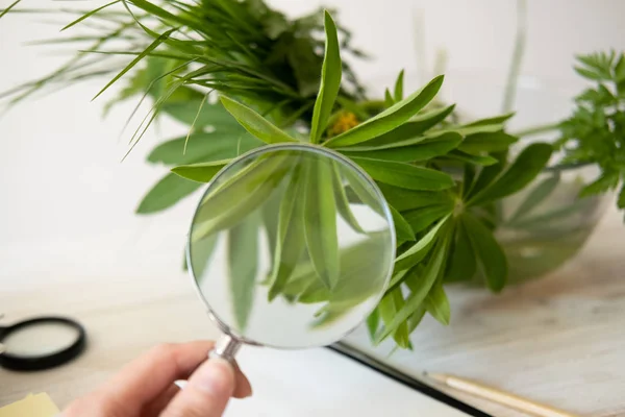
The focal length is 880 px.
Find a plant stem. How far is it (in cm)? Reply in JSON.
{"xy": [536, 129], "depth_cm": 45.1}
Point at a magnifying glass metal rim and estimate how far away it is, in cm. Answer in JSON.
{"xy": [230, 333], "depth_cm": 31.6}
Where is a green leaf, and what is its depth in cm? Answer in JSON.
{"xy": [289, 232], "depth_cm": 33.1}
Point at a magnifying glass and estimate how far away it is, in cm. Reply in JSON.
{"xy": [291, 248], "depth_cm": 33.4}
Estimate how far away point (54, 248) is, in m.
0.495
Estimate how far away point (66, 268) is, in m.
0.473
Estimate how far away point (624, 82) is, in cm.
39.6
